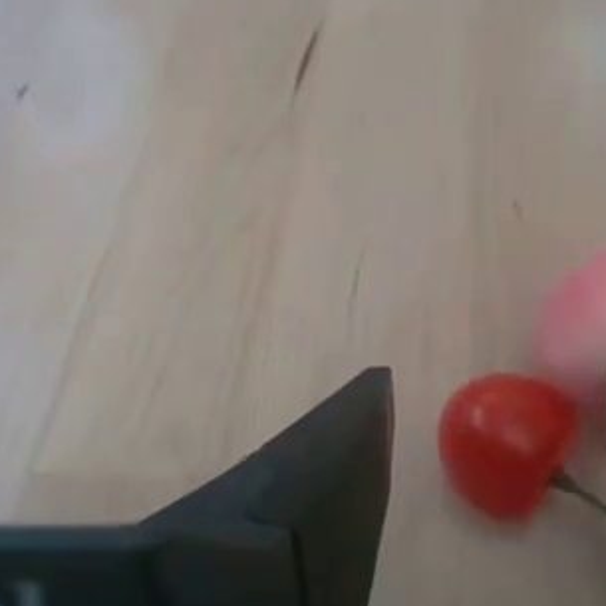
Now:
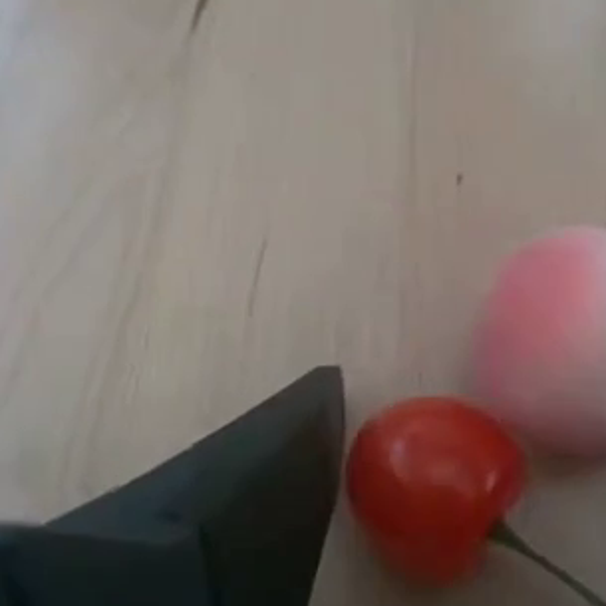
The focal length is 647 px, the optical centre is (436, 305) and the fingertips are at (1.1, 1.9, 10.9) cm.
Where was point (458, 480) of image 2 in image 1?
[525, 439]
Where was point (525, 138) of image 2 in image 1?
[571, 172]
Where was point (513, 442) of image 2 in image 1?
[569, 409]
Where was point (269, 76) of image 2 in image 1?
[357, 130]
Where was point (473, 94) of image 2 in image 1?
[527, 139]
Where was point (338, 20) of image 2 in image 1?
[413, 85]
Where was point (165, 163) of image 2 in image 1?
[277, 200]
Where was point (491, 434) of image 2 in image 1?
[551, 403]
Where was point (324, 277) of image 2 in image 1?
[410, 285]
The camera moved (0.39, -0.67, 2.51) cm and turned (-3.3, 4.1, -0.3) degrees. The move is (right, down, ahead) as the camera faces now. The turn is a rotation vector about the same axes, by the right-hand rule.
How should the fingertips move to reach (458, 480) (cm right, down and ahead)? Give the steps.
In image 1: (525, 439)
Lens distortion: small
Without the rotation = (525, 439) rotated by (3.3, -4.1, 0.3) degrees = (477, 400)
Shift in y = 400 - 480 = -80 px
Pixels from centre = 400 - 305 = 95 px
Depth = (focal length * move down - pixels from centre * move ahead) / shift = (647 * (-0.67) - 95 * 2.51) / (-80) = (-433.49 - 238.45) / (-80) = -671.94 / (-80) = 8.4 cm
Right of the camera = (x - centre x) * depth / focal length = (458 - 436) * 8.4 / 647 = 0.3 cm
Down from the camera = (y - centre y) * depth / focal length = (480 - 305) * 8.4 / 647 = 2.3 cm
Offset = (right, down, depth) - fingertips = (0.3, 2.3, 8.4) - (1.1, 1.9, 10.9) = (-0.8, 0.4, -2.5) cm
Would closing now pinch that exact spot? maybe
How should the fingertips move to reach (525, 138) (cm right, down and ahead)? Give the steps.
In image 1: (571, 172)
Lens distortion: small
Without the rotation = (571, 172) rotated by (3.3, -4.1, 0.3) degrees = (526, 135)
Shift in y = 135 - 138 = -3 px, too small to triangulate
Depth: about 12.6 cm
Right of the camera = (x - centre x) * depth / focal length = (525 - 436) * 12.6 / 647 = 1.7 cm
Down from the camera = (y - centre y) * depth / focal length = (138 - 305) * 12.6 / 647 = -3.3 cm
Offset = (right, down, depth) - fingertips = (1.7, -3.3, 12.6) - (1.1, 1.9, 10.9) = (0.6, -5.2, 1.7) cm
Would closing now pinch that exact spot? no
